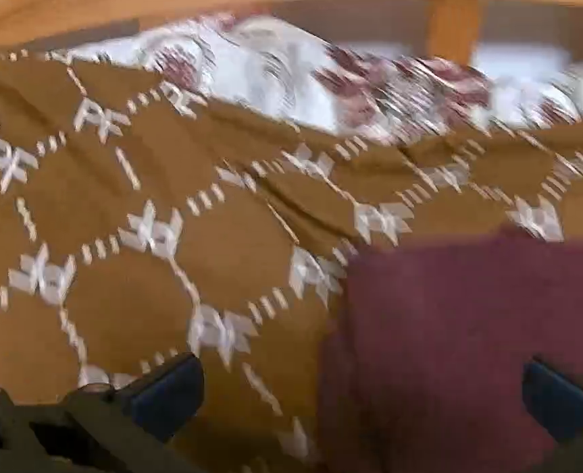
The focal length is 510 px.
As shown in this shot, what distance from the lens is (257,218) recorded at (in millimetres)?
303

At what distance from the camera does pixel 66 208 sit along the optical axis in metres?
0.267

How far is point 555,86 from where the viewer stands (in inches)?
16.06

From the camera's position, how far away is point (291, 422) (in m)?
0.244

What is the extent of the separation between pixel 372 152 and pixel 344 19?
0.486 feet

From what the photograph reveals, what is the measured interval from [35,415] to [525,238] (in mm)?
280

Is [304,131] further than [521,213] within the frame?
Yes

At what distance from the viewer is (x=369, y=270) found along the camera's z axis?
284mm

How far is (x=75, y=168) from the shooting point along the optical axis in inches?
10.89

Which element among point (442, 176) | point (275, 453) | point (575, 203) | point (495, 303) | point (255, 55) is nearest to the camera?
point (275, 453)

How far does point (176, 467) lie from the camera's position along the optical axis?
71 millimetres

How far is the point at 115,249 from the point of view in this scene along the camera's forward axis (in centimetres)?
27.1

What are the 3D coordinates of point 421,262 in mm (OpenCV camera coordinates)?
(75, 15, 285)

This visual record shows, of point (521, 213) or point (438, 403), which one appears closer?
point (438, 403)

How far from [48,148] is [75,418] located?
0.232 metres

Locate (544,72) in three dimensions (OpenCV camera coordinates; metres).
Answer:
(0.258, -0.173, 0.451)

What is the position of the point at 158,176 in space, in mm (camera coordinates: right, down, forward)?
(-81, -36, 294)

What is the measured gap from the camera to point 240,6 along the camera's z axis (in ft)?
1.312

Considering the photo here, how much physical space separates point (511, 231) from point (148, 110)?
24.2cm

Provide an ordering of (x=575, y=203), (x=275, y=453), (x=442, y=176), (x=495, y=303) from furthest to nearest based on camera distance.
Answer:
(x=442, y=176), (x=575, y=203), (x=495, y=303), (x=275, y=453)

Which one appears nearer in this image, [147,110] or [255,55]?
[147,110]

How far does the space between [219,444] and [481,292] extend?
167 mm

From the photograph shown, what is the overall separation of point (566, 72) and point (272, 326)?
397mm
